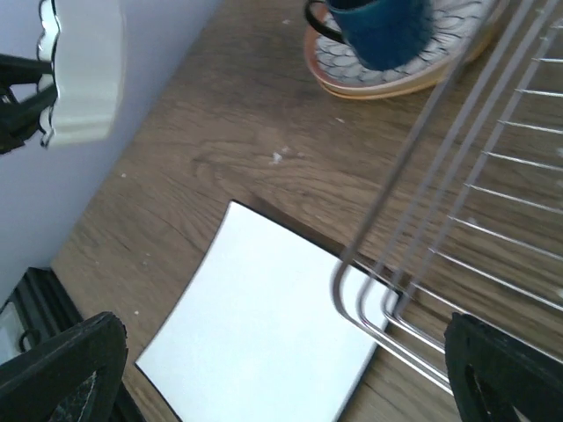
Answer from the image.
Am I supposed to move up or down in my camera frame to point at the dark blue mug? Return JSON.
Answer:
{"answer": "up"}
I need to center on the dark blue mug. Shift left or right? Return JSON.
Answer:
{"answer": "right"}
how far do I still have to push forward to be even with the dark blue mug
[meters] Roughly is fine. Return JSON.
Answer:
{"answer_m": 0.28}
